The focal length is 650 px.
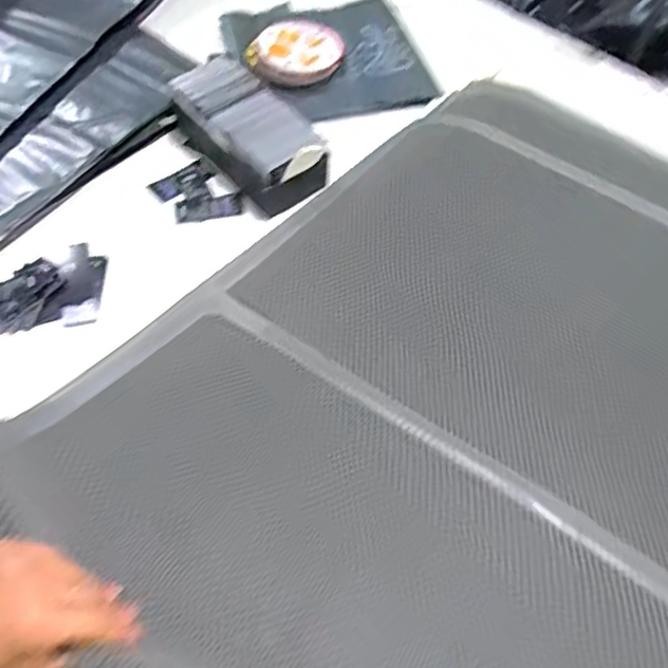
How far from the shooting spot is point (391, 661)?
2.142ft

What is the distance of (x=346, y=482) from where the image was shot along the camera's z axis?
26.07 inches

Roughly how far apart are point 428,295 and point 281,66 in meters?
0.449

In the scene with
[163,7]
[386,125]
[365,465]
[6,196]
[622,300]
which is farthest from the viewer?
[163,7]

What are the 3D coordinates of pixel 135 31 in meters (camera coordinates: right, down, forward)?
(-0.314, -0.480, 1.028)

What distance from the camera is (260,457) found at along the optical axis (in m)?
0.643

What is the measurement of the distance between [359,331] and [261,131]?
0.294 m

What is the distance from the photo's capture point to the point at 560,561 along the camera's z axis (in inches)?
25.38

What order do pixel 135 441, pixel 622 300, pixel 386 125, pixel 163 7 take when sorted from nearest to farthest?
pixel 135 441 → pixel 622 300 → pixel 386 125 → pixel 163 7

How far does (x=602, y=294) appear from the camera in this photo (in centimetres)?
74.0

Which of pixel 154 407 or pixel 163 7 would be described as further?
pixel 163 7

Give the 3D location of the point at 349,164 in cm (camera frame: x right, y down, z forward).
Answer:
(2.1, -22.9, 87.4)

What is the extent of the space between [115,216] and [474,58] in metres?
0.625

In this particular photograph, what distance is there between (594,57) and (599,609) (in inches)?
33.89

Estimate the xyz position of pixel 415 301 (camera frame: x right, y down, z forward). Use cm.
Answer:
(9.7, -3.8, 76.8)

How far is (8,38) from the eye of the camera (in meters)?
0.923

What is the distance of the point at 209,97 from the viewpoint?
2.771 ft

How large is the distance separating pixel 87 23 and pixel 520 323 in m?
0.808

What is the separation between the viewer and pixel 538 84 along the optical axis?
1.021 metres

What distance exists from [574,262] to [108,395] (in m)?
0.522

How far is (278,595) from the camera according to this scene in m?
0.651

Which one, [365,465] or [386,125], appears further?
[386,125]

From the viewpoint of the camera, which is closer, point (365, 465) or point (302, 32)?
point (365, 465)
